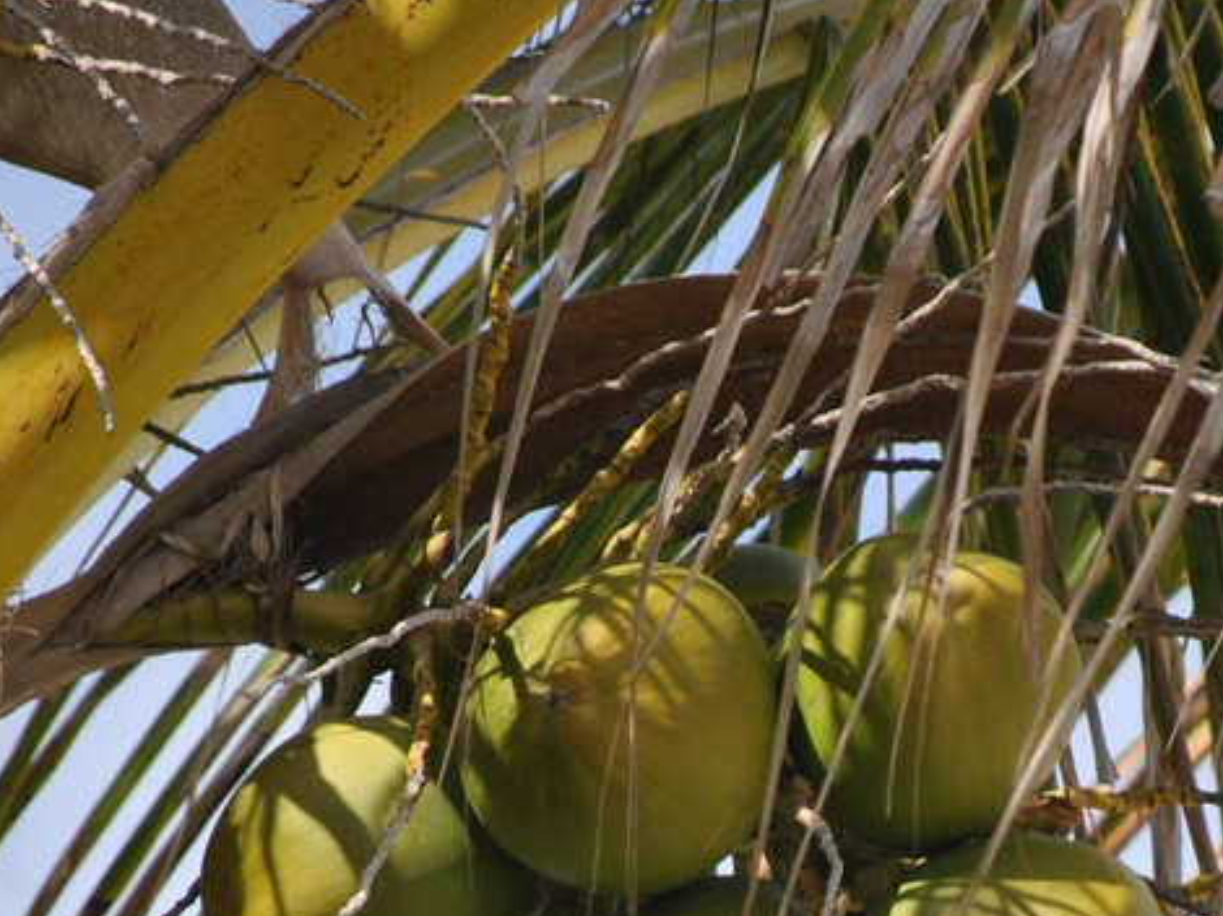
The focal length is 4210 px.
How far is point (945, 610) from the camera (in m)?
2.479
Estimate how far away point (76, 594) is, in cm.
273.0
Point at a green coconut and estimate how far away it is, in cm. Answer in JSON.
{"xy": [329, 860], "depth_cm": 250.9}
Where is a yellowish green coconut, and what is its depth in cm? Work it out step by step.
Position in the image: (623, 729)
Endpoints: (526, 862), (727, 589)
Apparent span = √((727 - 526)² + (862 - 589)²) = 339 px
Actual span ≈ 19.9 cm
Distance from the camera = focal length × actual span / apparent span = 4210 × 19.9 / 339 = 247.1 cm
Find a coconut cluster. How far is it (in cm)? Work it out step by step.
Position in the image: (649, 823)
Endpoints: (209, 844), (1143, 883)
Apparent span = √((1143 - 209)² + (883 - 844)²) = 935 px
Actual span ≈ 55.4 cm
Distance from the camera = focal length × actual span / apparent span = 4210 × 55.4 / 935 = 249.4 cm
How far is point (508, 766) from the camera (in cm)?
248.1
